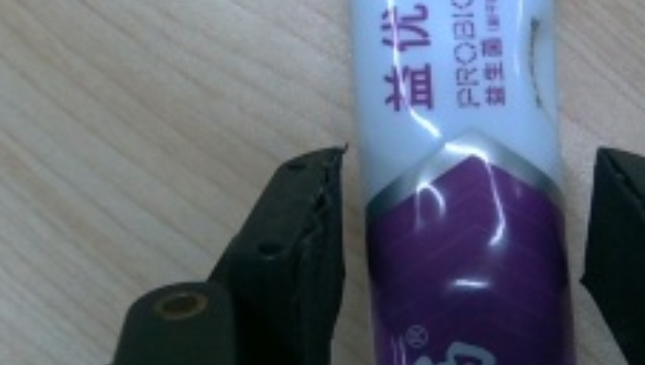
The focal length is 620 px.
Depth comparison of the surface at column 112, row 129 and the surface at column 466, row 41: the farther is the surface at column 112, row 129.
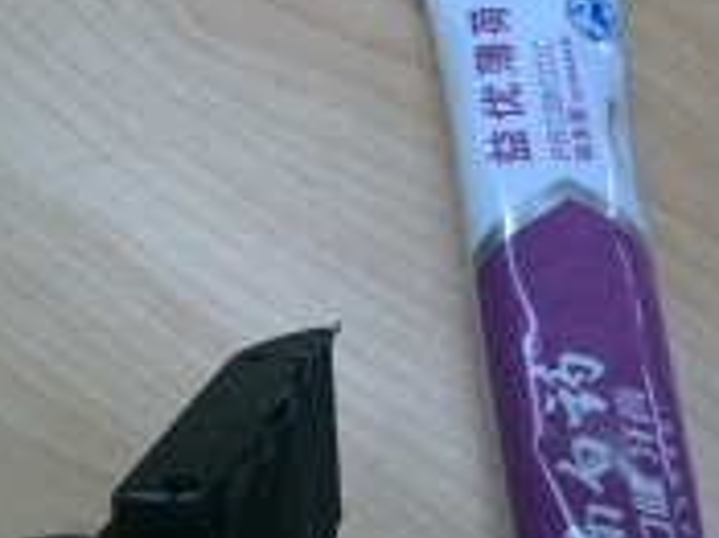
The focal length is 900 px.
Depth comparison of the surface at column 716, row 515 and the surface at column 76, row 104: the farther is the surface at column 76, row 104.
